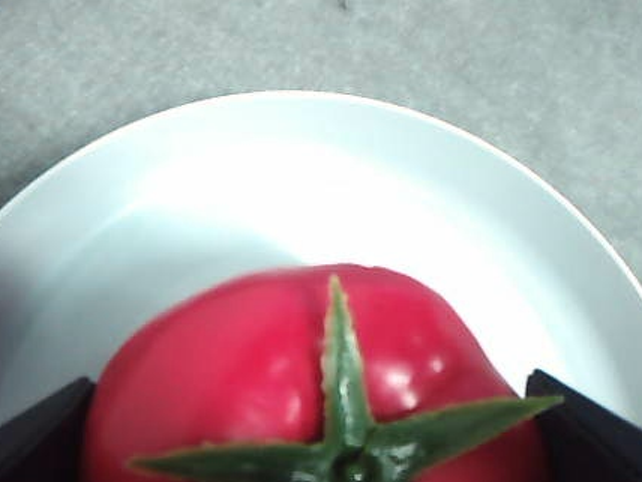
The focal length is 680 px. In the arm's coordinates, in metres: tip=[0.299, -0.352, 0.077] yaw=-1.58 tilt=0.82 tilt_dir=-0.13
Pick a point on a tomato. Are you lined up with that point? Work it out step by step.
Tomato: pixel (317, 452)
Where the gripper would land if lowered vertically: (318, 392)
Error right in the image ~ -0.003 m
Error up in the image ~ -0.013 m
Image right, in the arm's axes = (cos(yaw), sin(yaw)) = (cos(-1.58), sin(-1.58)) = (-0.009, -1.000)
Image up, in the arm's axes = (-sin(yaw), cos(yaw)) = (1.000, -0.009)
Move = error right * image right + error up * image up = -0.003 * (-0.009, -1.000) + (-0.013) * (1.000, -0.009) = (-0.013, 0.003) m
Goal = tip + move = (0.299, -0.352) + (-0.013, 0.003) = (0.286, -0.349) m
Length of the move = sqrt((-0.013)**2 + 0.003**2) = 0.013 m
Lined up (within 0.02 m)? 0.013 < 0.02, so yes
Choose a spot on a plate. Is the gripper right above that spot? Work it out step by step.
Plate: pixel (122, 213)
Where the gripper would land if lowered vertically: (318, 392)
Error right in the image ~ -0.044 m
Error up in the image ~ 0.052 m
Image right, in the arm's axes = (cos(yaw), sin(yaw)) = (cos(-1.58), sin(-1.58)) = (-0.009, -1.000)
Image up, in the arm's axes = (-sin(yaw), cos(yaw)) = (1.000, -0.009)
Move = error right * image right + error up * image up = -0.044 * (-0.009, -1.000) + 0.052 * (1.000, -0.009) = (0.052, 0.044) m
Goal = tip + move = (0.299, -0.352) + (0.052, 0.044) = (0.351, -0.308) m
Length of the move = sqrt(0.052**2 + 0.044**2) = 0.068 m
Lined up (within 0.02 m)? 0.068 >= 0.02, so no
